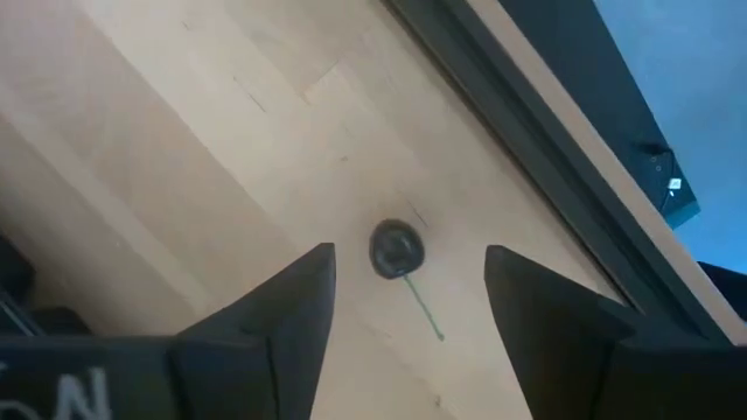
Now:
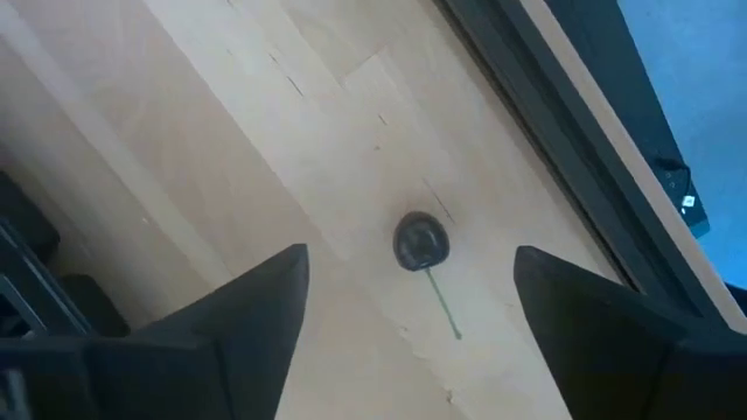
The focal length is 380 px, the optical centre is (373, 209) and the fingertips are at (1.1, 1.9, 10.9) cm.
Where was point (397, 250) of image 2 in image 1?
[373, 259]
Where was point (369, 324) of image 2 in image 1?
[352, 335]
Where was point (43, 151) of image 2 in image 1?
[12, 186]
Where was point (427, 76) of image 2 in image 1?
[387, 82]
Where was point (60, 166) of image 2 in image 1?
[30, 200]
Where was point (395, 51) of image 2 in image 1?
[353, 60]
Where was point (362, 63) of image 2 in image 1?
[322, 75]
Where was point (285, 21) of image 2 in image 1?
[242, 39]
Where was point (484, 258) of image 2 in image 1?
[460, 260]
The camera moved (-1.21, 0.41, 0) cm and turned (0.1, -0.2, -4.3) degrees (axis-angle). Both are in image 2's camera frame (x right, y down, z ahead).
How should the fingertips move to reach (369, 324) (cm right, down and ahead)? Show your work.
In image 1: (352, 335)
Lens distortion: small
Without the rotation = (352, 335) rotated by (-0.1, 0.2, 4.3) degrees = (344, 334)
Parallax in x = 344 − 369 = -25 px
Pixels from centre = 344 − 373 = -29 px
Depth = (focal length × move right − pixels from centre × move ahead) ÷ parallax = (380 × (-1.21) − (-29) × 0) ÷ (-25) = (-459.8 − 0) ÷ (-25) = -459.8 ÷ (-25) = 18.4 cm
Right of the camera = (x − centre x) × depth ÷ focal length = (369 − 373) × 18.4 ÷ 380 = -0.2 cm
Down from the camera = (y − centre y) × depth ÷ focal length = (324 − 209) × 18.4 ÷ 380 = 5.6 cm
Offset = (right, down, depth) − fingertips = (-0.2, 5.6, 18.4) − (1.1, 1.9, 10.9) = (-1.3, 3.7, 7.5) cm
Is that point where the fingertips would close? no
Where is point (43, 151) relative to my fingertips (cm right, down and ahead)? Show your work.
In image 1: (12, 186)
Lens distortion: small
Without the rotation = (12, 186) rotated by (-0.1, 0.2, 4.3) degrees = (17, 160)
Parallax in x = 17 − 43 = -26 px
Pixels from centre = 17 − 373 = -356 px
Depth = (focal length × move right − pixels from centre × move ahead) ÷ parallax = (380 × (-1.21) − (-356) × 0) ÷ (-26) = (-459.8 − 0) ÷ (-26) = -459.8 ÷ (-26) = 17.7 cm
Right of the camera ≈ -15.6 cm
Down from the camera ≈ -2.8 cm
Offset = (right, down, depth) − fingertips = (-15.6, -2.8, 17.7) − (1.1, 1.9, 10.9) = (-16.7, -4.7, 6.8) cm
Is that point where the fingertips would close? no
